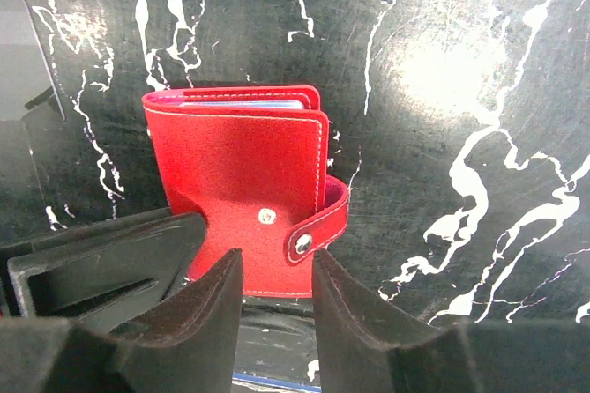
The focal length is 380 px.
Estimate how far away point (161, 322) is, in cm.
7.6
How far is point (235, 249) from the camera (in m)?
0.143
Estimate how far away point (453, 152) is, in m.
0.169
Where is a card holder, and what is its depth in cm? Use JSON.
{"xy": [240, 152], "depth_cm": 15.2}
